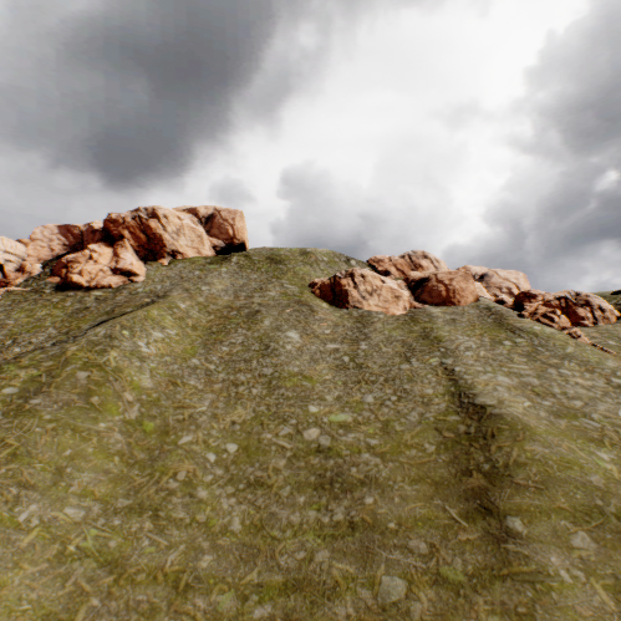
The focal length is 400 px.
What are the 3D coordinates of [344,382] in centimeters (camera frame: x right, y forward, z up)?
(318, 3639, -655)

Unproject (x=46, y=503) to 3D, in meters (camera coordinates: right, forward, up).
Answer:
(-13.79, 22.63, -10.14)

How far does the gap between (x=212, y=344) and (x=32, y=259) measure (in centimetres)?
4960

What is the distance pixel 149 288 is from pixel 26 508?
147 feet

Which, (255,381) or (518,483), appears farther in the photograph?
(255,381)

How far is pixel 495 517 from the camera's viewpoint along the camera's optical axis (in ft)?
63.0

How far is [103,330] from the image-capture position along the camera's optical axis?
40218 mm

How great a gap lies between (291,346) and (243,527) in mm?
22832

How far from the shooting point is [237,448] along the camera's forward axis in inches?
1133

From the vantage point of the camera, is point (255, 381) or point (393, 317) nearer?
point (255, 381)

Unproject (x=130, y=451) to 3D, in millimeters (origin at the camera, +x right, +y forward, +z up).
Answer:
(-11917, 28067, -9359)

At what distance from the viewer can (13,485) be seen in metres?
23.0

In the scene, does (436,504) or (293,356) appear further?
(293,356)

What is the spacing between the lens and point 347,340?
45.8 m

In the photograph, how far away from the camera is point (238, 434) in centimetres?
3032

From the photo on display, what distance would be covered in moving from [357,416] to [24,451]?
21331mm

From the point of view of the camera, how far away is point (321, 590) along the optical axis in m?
17.8

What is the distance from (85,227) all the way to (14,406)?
57.5 m

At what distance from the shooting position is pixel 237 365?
40235mm

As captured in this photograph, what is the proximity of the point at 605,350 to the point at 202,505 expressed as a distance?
133 ft

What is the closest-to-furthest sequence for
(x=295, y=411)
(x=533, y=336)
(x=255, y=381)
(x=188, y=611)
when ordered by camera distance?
(x=188, y=611)
(x=295, y=411)
(x=255, y=381)
(x=533, y=336)

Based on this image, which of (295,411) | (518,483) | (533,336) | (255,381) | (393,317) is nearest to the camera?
(518,483)

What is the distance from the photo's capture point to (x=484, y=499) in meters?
20.4
